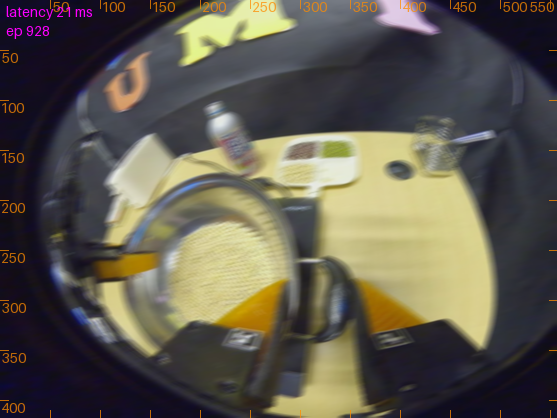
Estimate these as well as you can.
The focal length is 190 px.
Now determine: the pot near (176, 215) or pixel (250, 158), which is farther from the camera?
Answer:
Pixel (250, 158) is deeper.
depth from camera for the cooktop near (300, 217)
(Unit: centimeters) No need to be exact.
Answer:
The camera is 25 centimeters from the cooktop near (300, 217).
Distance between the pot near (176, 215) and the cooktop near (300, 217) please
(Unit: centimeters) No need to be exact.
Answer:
Estimated: 19 centimeters.
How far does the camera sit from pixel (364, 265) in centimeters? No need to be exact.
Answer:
Close to 22 centimeters.
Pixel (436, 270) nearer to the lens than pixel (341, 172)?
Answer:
Yes.
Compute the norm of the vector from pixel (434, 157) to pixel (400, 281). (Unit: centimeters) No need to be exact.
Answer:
Around 24 centimeters, point to point.
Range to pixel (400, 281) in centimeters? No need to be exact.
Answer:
19 centimeters.
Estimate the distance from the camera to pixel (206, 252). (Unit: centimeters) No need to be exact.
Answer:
It's about 25 centimeters away.
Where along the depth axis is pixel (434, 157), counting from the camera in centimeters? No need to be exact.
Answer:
The camera is 23 centimeters from pixel (434, 157).
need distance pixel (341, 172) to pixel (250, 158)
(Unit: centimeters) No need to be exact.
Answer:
Looks like 19 centimeters.
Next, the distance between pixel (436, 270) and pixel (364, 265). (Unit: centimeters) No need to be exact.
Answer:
roughly 11 centimeters
